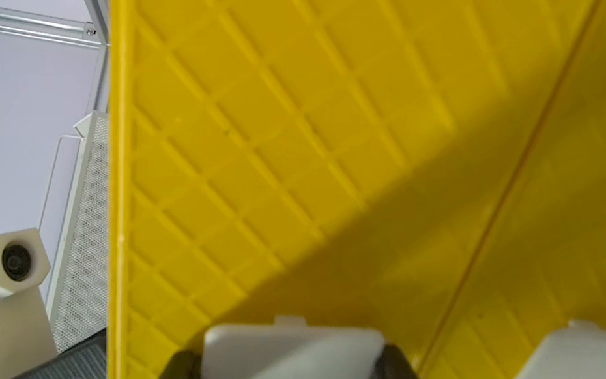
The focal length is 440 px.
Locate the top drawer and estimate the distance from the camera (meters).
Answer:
(306, 78), 0.061 meters

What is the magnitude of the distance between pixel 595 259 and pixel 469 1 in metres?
0.062

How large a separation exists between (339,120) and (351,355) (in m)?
0.045

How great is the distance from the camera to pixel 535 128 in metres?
0.069

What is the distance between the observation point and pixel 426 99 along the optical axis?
6.4 centimetres

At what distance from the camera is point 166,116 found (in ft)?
0.207

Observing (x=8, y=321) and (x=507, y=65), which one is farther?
(x=8, y=321)

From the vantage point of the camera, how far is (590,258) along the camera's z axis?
0.091m

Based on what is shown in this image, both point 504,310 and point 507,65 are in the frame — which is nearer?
point 507,65

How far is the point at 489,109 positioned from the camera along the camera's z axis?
0.066m

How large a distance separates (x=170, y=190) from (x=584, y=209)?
0.239ft

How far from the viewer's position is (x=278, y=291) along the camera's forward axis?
8.7cm

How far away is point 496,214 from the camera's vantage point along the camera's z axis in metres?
0.081

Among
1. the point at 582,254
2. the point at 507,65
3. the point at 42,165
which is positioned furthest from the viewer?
the point at 42,165

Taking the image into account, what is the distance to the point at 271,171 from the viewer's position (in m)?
0.071

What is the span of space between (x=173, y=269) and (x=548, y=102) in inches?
2.63

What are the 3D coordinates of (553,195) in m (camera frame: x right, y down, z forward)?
(0.043, 0.000, 0.080)

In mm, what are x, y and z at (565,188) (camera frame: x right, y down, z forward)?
(45, -1, 79)
